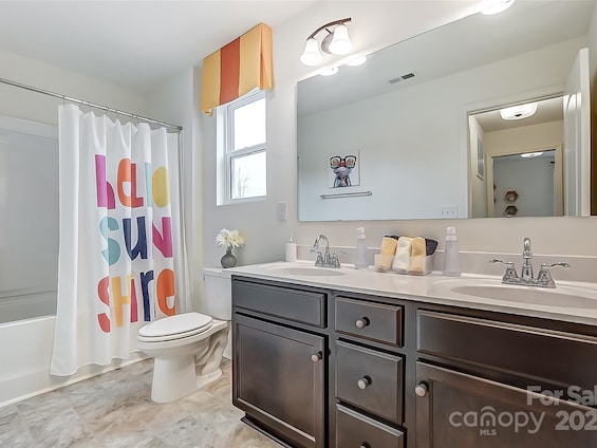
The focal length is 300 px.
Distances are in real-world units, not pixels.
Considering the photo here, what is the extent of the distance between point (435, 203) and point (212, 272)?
5.15 ft

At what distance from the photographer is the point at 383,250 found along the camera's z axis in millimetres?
1514

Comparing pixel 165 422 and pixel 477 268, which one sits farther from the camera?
pixel 165 422

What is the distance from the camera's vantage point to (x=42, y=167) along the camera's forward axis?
2632mm

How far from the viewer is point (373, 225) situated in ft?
5.57

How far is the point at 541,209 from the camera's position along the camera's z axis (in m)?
1.25

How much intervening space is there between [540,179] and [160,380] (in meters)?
2.25

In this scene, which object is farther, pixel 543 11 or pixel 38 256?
pixel 38 256

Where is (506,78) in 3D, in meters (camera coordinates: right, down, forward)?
(0.91, -0.63, 1.33)

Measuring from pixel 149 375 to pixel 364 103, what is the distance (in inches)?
93.1

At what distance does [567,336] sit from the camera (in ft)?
2.48

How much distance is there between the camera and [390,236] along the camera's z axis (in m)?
1.62

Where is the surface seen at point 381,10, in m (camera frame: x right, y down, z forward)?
(0.46, -1.17, 1.66)

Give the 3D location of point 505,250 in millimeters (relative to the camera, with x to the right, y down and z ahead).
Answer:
(889, 115, 1310)

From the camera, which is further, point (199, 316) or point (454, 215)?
point (199, 316)

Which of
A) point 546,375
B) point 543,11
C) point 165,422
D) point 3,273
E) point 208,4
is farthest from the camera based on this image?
point 3,273

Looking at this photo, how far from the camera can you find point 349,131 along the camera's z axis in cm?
182

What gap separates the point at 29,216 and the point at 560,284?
356 cm

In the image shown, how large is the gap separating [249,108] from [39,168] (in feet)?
6.19

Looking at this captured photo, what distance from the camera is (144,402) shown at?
72.7 inches

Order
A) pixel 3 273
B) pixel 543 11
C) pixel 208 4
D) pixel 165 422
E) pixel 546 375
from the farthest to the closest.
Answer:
pixel 3 273, pixel 208 4, pixel 165 422, pixel 543 11, pixel 546 375

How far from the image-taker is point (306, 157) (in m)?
1.98

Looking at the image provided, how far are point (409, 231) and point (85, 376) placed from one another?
241 cm
